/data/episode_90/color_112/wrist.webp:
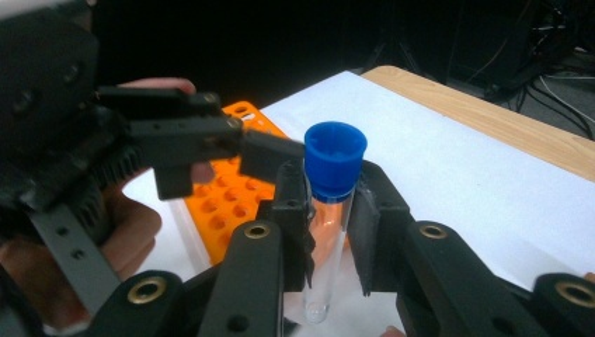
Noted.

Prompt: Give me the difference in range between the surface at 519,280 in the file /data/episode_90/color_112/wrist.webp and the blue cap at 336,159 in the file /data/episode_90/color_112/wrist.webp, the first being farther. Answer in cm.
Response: 17.3cm

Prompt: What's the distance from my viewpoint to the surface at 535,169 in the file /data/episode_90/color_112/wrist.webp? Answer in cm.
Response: 31.6cm

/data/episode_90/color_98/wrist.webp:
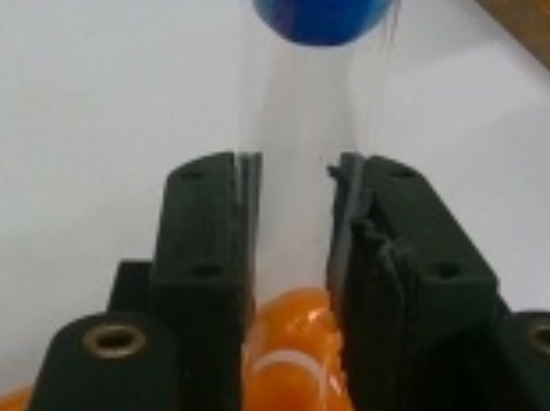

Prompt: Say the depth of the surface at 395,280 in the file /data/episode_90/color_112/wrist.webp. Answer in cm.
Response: 7.9cm

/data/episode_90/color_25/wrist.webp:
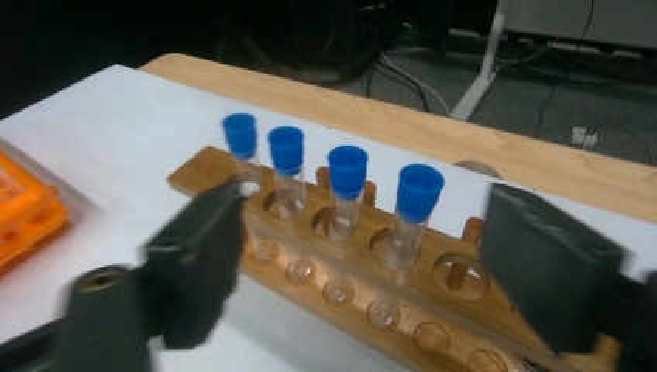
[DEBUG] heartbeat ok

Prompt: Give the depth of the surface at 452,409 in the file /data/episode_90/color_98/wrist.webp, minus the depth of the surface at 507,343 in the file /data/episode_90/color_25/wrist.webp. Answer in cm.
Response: -5.1cm

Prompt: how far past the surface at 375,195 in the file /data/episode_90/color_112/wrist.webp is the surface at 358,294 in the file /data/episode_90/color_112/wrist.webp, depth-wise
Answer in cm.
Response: 17.0cm

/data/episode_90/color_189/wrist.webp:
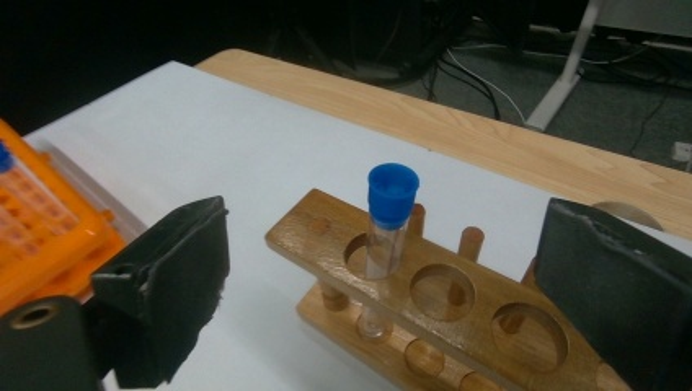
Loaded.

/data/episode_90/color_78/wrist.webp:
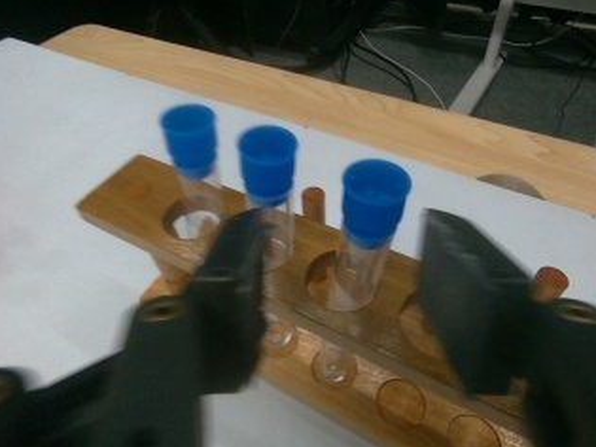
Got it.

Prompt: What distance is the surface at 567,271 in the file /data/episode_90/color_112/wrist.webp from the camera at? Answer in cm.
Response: 23.7cm

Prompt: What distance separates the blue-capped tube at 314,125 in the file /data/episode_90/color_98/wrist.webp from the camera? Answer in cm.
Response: 6.7cm

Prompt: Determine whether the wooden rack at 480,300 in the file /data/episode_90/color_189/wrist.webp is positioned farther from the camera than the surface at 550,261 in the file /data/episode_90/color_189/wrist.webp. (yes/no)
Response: yes

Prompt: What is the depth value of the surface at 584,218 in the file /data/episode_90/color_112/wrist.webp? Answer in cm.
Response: 26.8cm

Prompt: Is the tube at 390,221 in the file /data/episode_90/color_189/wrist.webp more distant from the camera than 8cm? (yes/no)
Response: yes

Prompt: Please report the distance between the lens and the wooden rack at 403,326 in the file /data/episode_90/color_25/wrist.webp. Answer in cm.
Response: 19.5cm

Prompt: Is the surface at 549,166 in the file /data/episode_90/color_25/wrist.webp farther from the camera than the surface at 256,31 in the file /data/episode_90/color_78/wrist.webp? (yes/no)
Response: no

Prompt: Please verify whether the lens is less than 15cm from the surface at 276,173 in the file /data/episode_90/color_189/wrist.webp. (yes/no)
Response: no

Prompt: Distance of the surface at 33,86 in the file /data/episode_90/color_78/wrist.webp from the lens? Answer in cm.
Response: 39.7cm

